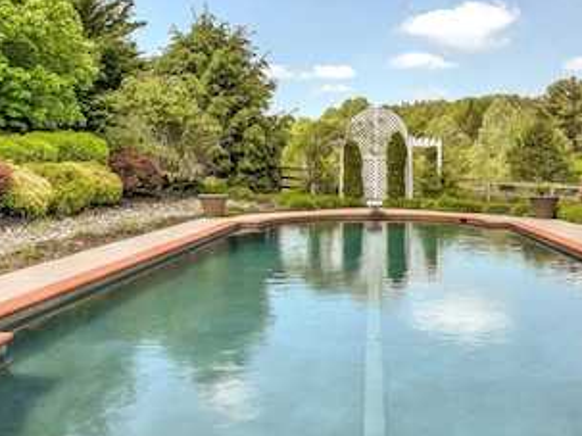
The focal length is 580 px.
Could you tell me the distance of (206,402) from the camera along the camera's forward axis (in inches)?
177

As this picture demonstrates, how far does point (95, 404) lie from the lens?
4.59 m

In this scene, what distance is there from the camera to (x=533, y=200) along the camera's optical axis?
14.7 meters

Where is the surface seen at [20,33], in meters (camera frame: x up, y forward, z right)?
(4.69, 15.54, -6.66)

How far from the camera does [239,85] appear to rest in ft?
74.6

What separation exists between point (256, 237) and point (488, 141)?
30749mm

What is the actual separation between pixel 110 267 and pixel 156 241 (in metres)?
3.02

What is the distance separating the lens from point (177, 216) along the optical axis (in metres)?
16.7

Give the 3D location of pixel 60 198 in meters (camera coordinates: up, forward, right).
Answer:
(0.48, 13.95, -5.04)

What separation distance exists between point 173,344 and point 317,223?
428 inches

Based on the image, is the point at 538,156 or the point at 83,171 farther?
the point at 538,156

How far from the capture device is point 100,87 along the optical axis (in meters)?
22.2

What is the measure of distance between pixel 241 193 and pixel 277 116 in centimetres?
381

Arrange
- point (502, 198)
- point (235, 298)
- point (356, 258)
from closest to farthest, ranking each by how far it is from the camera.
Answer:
point (235, 298), point (356, 258), point (502, 198)

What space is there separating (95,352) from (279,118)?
60.7 ft

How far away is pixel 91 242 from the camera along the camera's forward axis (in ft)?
37.1

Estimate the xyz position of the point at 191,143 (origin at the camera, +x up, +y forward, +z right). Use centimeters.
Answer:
(270, 2108, -338)

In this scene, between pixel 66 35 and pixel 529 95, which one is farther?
pixel 529 95

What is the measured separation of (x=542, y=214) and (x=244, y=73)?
43.1 feet

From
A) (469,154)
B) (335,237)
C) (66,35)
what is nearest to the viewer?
(335,237)

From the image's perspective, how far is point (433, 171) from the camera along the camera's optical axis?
2136 cm

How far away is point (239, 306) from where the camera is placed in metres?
7.46

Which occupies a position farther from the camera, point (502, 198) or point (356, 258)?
point (502, 198)
